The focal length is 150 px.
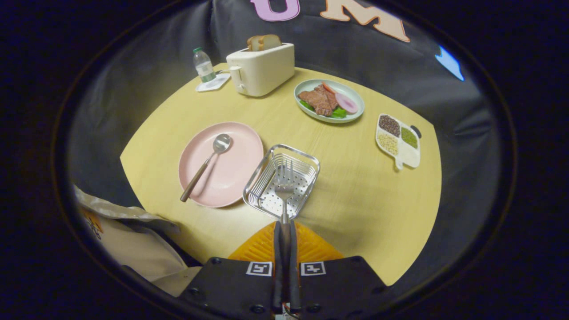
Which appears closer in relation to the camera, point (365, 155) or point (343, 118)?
point (365, 155)

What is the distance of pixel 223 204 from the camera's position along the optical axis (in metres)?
0.25

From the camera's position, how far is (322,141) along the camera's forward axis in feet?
1.08

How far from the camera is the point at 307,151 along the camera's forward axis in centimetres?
31.9

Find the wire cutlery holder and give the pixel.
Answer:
(300,186)

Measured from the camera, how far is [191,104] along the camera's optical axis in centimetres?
41.6

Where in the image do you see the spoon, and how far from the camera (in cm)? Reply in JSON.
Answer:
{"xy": [205, 165], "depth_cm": 28.4}

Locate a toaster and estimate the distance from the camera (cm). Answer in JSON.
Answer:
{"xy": [262, 68], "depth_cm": 29.0}

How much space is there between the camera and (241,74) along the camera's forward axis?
1.001ft

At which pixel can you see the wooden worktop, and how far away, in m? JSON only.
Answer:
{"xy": [365, 199], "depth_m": 0.273}

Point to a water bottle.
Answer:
(203, 65)

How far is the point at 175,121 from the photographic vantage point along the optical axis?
1.274 feet

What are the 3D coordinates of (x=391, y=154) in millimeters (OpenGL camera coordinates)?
(255, 32, -289)

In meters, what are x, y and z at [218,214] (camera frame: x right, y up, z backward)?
(-0.146, -0.119, -0.267)

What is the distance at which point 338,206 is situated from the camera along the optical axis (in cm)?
27.2

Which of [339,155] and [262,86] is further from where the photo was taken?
[262,86]

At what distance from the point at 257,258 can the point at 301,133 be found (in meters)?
0.31

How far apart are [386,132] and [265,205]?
0.36m

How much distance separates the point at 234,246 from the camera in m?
0.24

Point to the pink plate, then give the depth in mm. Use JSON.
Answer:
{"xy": [231, 175], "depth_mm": 295}

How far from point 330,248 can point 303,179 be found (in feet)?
0.64

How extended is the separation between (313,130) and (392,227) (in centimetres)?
33.6

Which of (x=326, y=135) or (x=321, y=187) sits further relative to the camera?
(x=326, y=135)
